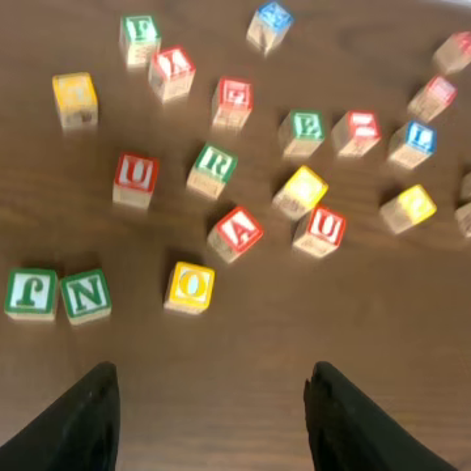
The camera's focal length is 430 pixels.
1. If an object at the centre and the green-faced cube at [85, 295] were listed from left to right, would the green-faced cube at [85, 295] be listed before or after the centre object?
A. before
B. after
A.
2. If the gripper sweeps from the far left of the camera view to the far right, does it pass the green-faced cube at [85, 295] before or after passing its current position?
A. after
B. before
B.
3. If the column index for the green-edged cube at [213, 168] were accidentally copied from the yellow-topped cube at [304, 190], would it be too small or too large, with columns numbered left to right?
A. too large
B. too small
A.
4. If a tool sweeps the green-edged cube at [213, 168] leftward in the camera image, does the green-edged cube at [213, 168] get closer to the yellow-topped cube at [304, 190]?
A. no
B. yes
A.
